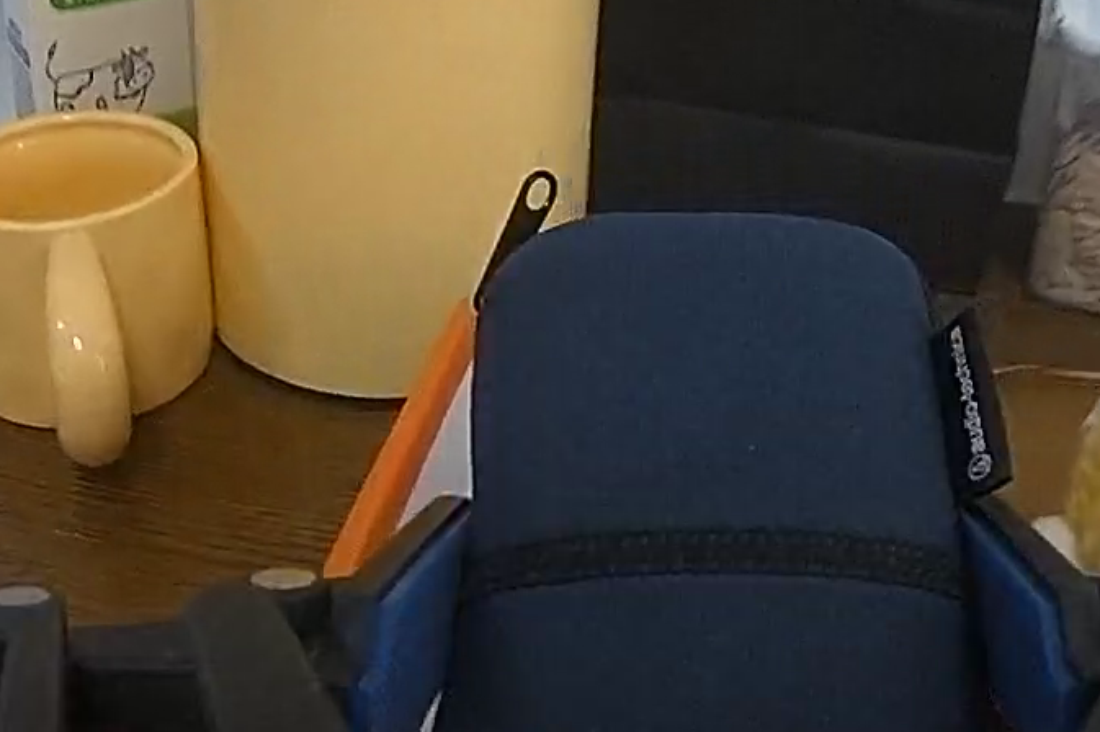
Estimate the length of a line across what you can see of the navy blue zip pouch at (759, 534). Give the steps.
True size ≈ 5.5 cm
Endpoints: (463, 541), (963, 530)
Size in the image = √((963 − 463)² + (541 − 530)²) = 500 px
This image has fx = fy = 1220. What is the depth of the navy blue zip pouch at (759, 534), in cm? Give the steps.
Distance = focal length × true size / size in the image = 1220 × 5.5 / 500 = 13.4 cm
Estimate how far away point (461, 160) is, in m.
0.372
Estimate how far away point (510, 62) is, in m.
0.371
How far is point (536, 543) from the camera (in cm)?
12.6
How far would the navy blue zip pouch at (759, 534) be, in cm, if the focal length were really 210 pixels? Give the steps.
Distance = focal length × true size / size in the image = 210 × 5.5 / 500 = 2.3 cm
